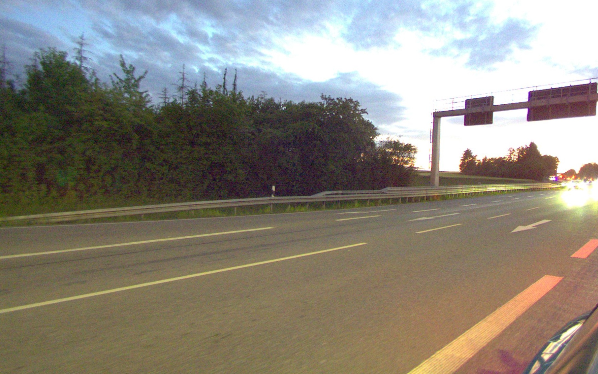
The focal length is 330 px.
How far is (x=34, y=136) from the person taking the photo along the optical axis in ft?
46.1

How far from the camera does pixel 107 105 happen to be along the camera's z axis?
55.7ft

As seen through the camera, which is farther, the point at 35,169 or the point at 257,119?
the point at 257,119

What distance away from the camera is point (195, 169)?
1801 centimetres

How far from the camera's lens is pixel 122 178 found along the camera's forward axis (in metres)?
16.9

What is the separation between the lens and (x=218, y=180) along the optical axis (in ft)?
63.2

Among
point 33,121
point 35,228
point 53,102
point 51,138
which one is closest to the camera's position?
point 35,228

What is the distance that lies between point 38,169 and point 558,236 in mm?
20577

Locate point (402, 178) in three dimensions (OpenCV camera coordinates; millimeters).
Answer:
(9599, -777, 30506)

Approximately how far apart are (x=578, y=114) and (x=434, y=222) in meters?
20.1

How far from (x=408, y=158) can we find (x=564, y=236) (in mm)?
22029

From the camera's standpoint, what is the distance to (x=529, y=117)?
83.4ft

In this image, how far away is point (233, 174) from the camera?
61.6 ft

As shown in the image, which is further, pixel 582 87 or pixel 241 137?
pixel 582 87

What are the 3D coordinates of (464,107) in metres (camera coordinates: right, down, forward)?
(14.15, -6.54, 28.00)

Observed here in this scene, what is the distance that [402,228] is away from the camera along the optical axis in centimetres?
1036

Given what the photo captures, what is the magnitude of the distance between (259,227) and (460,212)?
1031 cm

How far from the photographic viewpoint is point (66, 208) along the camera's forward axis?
1375 centimetres

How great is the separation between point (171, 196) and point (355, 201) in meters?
10.9

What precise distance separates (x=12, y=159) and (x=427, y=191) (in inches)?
1029

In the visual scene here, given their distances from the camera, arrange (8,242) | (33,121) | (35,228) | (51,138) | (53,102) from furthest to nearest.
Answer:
(53,102) > (51,138) > (33,121) > (35,228) > (8,242)

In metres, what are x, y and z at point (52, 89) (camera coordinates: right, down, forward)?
(-13.11, -4.98, 17.19)

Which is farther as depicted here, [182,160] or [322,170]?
[322,170]
